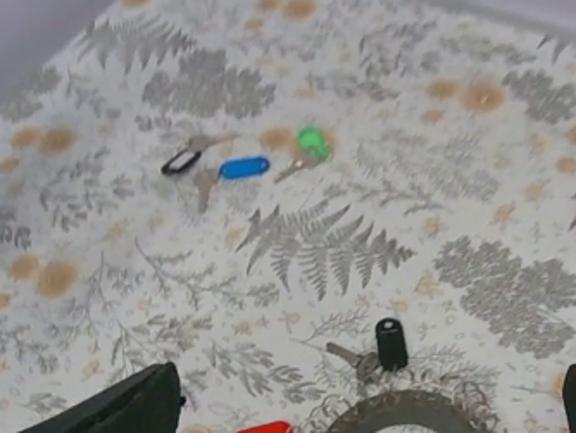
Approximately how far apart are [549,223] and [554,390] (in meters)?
0.152

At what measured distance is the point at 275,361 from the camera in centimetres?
52.9

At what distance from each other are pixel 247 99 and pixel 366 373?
1.125ft

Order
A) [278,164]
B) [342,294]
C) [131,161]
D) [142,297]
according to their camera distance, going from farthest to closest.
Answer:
[131,161] → [278,164] → [142,297] → [342,294]

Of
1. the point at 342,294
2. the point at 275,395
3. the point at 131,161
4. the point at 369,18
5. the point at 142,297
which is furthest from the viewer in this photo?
the point at 369,18

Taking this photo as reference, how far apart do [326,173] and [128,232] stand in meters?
0.192

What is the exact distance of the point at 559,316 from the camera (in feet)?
1.617

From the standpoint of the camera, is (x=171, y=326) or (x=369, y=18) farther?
(x=369, y=18)

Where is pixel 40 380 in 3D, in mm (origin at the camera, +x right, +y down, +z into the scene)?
(-202, 136, 572)

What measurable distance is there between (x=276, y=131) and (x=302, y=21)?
0.556ft

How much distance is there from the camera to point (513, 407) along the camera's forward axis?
458 mm

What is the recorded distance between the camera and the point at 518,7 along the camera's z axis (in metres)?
0.715

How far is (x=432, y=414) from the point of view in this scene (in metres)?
0.469

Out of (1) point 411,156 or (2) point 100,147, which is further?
(2) point 100,147

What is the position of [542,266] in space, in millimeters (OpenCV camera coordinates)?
(204, 39, 522)

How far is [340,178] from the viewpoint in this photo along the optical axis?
630 millimetres

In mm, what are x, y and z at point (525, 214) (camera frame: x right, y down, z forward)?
(201, -2, 557)

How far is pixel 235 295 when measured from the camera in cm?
57.8

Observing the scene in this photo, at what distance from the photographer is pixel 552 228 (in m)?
0.542

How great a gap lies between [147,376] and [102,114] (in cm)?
66.5

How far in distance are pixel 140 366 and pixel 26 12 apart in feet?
1.728

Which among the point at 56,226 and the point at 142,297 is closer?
the point at 142,297

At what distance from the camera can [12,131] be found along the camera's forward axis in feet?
2.562
